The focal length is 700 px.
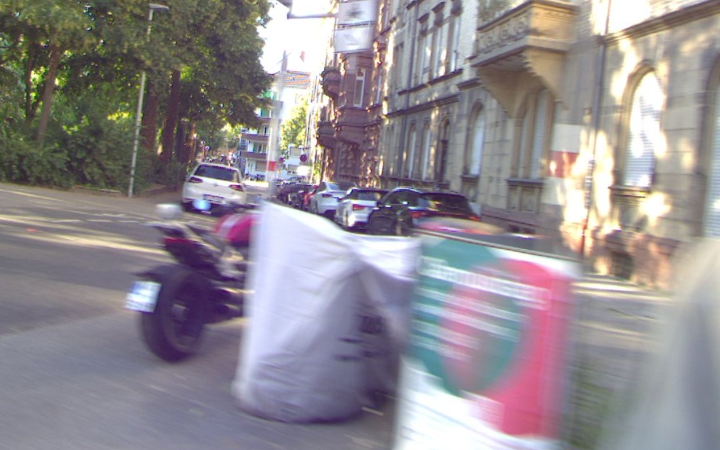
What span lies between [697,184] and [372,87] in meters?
27.5

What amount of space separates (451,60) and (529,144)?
8.48 metres

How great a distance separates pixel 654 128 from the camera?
13093 mm

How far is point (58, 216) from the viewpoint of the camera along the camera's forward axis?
1134 centimetres

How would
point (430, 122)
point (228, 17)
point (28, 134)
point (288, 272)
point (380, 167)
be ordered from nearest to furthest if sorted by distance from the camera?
point (288, 272)
point (28, 134)
point (430, 122)
point (228, 17)
point (380, 167)

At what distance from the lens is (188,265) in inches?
206

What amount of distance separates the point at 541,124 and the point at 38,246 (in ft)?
40.7

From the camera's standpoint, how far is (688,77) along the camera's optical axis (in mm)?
11868

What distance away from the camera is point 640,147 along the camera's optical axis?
529 inches

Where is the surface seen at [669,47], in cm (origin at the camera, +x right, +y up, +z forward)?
(521, 292, 1241)

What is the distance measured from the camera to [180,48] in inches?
1069

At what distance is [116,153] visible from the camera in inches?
724

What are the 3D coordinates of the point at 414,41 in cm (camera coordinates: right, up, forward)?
(227, 752, 2983)

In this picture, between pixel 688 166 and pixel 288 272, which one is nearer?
pixel 288 272

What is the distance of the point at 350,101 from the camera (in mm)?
38687

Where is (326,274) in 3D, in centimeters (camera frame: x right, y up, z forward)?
(-20, -27, 406)

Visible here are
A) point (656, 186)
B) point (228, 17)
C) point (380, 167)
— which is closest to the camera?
point (656, 186)

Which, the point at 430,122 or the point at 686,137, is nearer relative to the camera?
the point at 686,137

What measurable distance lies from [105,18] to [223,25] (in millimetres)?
9047

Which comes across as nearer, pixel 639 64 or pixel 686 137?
pixel 686 137

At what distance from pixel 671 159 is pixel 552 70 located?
13.1 feet

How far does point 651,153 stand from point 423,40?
17345mm

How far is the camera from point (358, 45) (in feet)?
21.0
